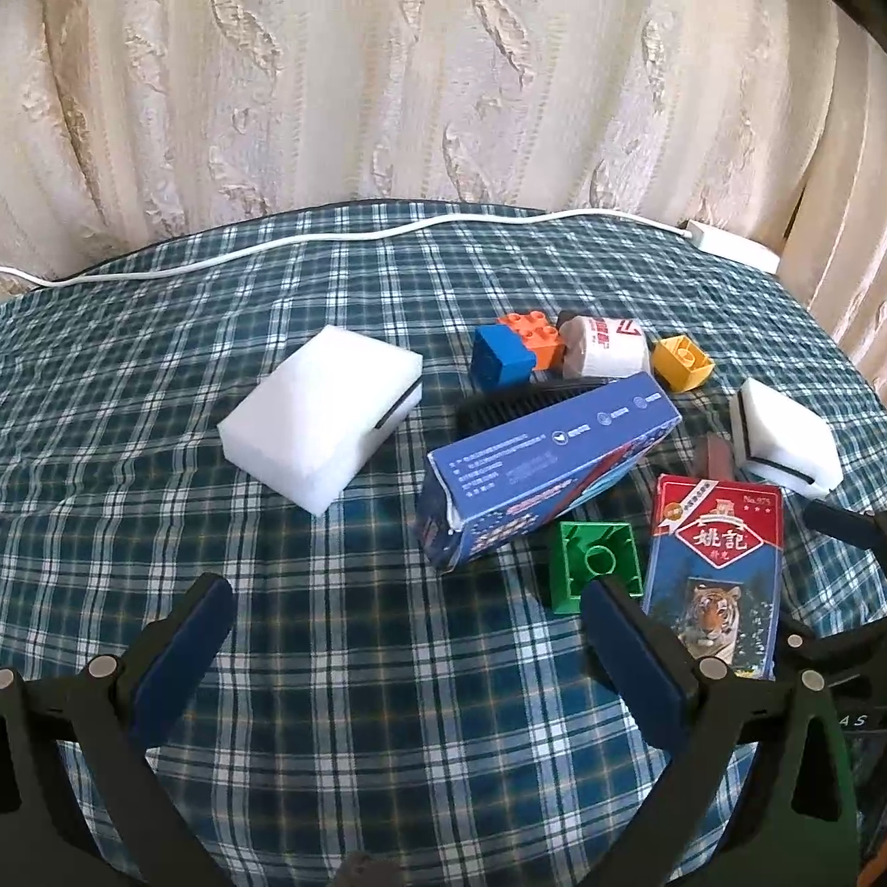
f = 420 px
With pixel rows counted downward from the top edge, which has the larger row number, the tiger seen at <716, 574> or the white sponge seen at <324, 417>?
the tiger
Would pushing the white sponge seen at <324, 417> to the left, as seen from the camera, move it toward the tiger seen at <716, 574>?
no
In a mirror-image copy of this photo, is the white sponge seen at <324, 417> to the right or left of the green brick seen at <597, 563>?
right
Which side edge of the image is the green brick seen at <597, 563> not close to, right or left?
left
Seen through the front of a slide of this image, which side holds the tiger seen at <716, 574>, right or left?
right
